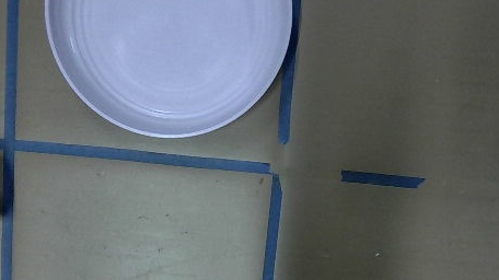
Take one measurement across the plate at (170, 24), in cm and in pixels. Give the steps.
Real size: about 19.7 cm
Edges: (48, 36), (289, 36)
Size in the image = 289 - 48 = 241 px
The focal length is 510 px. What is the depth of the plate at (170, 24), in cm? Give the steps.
Depth = focal length * real size / size in the image = 510 * 19.7 / 241 = 41.7 cm
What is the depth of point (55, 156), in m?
0.452
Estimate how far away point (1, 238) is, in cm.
46.3
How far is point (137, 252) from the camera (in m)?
0.465
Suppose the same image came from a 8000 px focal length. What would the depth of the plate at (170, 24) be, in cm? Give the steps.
Depth = focal length * real size / size in the image = 8000 * 19.7 / 241 = 653.9 cm
